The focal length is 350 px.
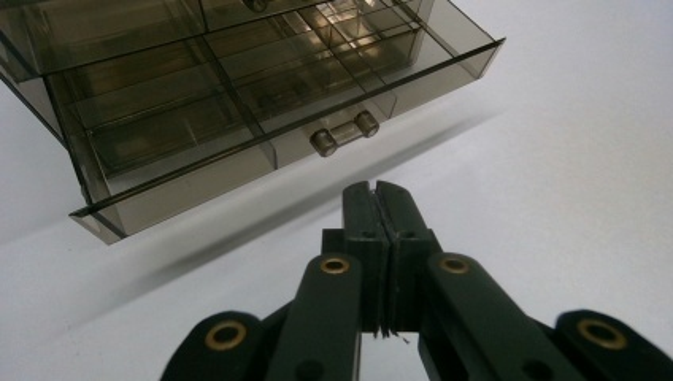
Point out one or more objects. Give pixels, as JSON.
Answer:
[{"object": "small clear handle", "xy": [343, 134]}]

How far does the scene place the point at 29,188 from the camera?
0.19 meters

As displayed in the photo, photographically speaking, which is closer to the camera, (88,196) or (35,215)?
(88,196)

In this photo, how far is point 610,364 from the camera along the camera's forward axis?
5.1 cm

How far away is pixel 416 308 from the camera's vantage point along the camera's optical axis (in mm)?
79

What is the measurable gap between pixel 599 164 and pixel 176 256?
279mm

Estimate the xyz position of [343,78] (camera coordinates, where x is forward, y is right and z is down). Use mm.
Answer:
(237, 5, -77)

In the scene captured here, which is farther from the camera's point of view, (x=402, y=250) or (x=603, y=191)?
(x=603, y=191)

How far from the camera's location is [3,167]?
7.81 inches

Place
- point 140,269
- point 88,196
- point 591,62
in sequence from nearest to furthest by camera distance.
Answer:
1. point 88,196
2. point 140,269
3. point 591,62

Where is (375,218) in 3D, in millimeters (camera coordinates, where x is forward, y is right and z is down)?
(90, 10, 7)

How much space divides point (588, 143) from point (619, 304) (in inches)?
4.64

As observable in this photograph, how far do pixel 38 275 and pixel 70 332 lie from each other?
0.118ft

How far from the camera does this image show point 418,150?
0.23 m

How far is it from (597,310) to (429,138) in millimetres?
137

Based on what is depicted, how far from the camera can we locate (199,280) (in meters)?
0.17

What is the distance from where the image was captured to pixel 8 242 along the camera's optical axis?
176mm

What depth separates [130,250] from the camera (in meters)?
0.18
